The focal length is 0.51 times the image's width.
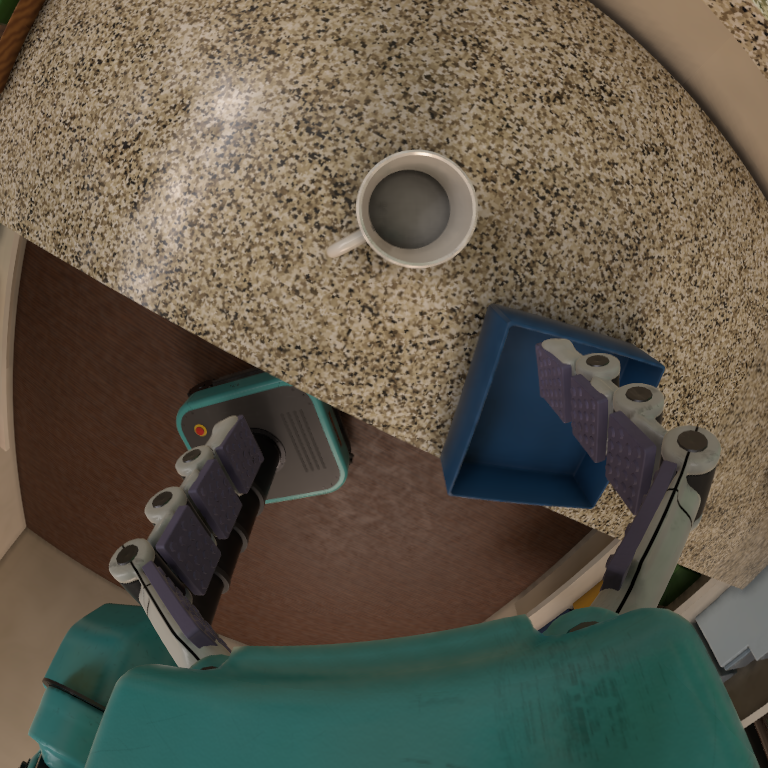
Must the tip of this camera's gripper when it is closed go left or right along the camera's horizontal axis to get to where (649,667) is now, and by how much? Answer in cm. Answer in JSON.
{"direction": "right", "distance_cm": 2.4}

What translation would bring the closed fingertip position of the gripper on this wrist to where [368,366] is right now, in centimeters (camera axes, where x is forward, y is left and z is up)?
(27.3, 1.9, 2.7)

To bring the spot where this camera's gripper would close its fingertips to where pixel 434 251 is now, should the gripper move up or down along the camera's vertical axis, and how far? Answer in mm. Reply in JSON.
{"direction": "up", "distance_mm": 120}

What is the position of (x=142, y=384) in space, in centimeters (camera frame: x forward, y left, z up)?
(144.3, 101.5, -0.2)

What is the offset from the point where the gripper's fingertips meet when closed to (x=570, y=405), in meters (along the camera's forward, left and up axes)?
(-0.026, -0.060, 0.001)

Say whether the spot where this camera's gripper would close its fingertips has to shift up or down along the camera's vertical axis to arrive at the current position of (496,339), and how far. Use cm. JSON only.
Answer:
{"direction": "up", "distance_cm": 4.9}

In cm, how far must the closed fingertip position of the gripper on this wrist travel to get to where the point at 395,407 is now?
29.5

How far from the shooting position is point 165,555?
0.288 feet

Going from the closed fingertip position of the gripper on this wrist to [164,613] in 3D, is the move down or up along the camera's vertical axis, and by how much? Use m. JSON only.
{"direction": "down", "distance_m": 0.041}

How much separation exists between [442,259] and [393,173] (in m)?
0.121

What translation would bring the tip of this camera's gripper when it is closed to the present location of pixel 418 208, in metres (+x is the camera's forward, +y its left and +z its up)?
(0.198, -0.030, 0.174)

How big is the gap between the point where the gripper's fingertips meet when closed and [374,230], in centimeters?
25.4

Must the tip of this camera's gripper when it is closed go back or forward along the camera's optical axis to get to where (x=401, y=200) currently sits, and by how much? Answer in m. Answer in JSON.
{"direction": "forward", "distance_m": 0.195}

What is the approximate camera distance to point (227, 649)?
2.76 inches

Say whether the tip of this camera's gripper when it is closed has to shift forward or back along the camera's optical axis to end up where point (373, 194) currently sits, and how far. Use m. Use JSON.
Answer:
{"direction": "forward", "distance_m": 0.192}

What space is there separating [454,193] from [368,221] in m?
0.079

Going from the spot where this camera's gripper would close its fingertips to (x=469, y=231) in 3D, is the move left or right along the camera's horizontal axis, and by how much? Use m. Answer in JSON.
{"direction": "right", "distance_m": 0.061}

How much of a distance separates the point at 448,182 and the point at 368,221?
78 mm

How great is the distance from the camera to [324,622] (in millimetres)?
2149

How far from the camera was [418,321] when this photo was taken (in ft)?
1.318
